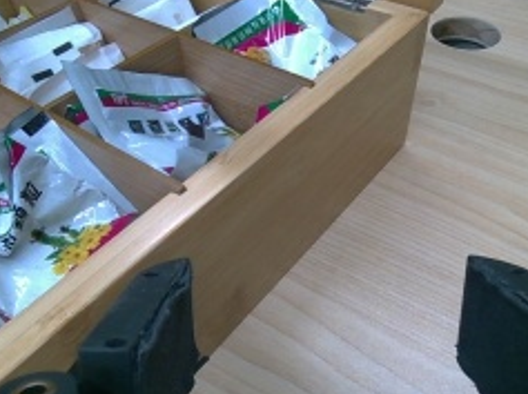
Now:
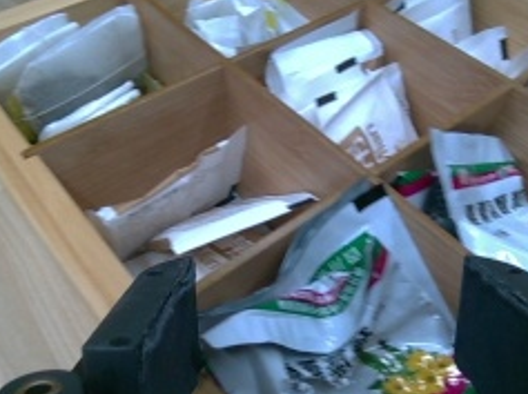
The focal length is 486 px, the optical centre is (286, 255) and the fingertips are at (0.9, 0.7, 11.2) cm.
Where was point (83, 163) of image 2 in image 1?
out of view
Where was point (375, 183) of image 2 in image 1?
[39, 112]
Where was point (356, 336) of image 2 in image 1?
[16, 217]
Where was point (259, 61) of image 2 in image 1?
out of view
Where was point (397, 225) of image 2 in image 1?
[64, 140]
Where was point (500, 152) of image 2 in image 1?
[186, 88]
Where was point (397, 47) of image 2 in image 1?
[110, 30]
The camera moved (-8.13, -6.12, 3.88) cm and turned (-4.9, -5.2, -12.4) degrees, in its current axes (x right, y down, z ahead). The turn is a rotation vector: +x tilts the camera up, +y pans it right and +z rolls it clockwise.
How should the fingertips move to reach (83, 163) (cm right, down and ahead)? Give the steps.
Match in image 1: out of view, so can't triangulate
Depth ~ 15.0 cm
Right of the camera = (x - centre x) * depth / focal length = (83 - 286) * 15.0 / 486 = -6.3 cm
Down from the camera = (y - centre y) * depth / focal length = (163 - 255) * 15.0 / 486 = -2.8 cm
Offset = (right, down, depth) - fingertips = (-6.3, -2.8, 15.0) - (0.9, 0.7, 11.2) = (-7.2, -3.5, 3.8) cm
Would the fingertips close on that exact spot? no
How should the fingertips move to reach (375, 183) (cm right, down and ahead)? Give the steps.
Match in image 1: (39, 112)
Lens distortion: small
Corrected for the turn = (39, 112) rotated by (4.9, 5.2, 12.4) degrees = (125, 27)
Parallax in x = 125 - 375 = -250 px
Pixels from centre = 125 - 286 = -161 px
Depth = (focal length * move right - pixels from centre * move ahead) / parallax = (486 * (-8.13) - (-161) * 3.88) / (-250) = (-3951.18 - (-624.68)) / (-250) = -3326.5 / (-250) = 13.3 cm
Right of the camera = (x - centre x) * depth / focal length = (375 - 286) * 13.3 / 486 = 2.4 cm
Down from the camera = (y - centre y) * depth / focal length = (183 - 255) * 13.3 / 486 = -2.0 cm
Offset = (right, down, depth) - fingertips = (2.4, -2.0, 13.3) - (0.9, 0.7, 11.2) = (1.5, -2.7, 2.1) cm
Would the fingertips close on that exact spot? no
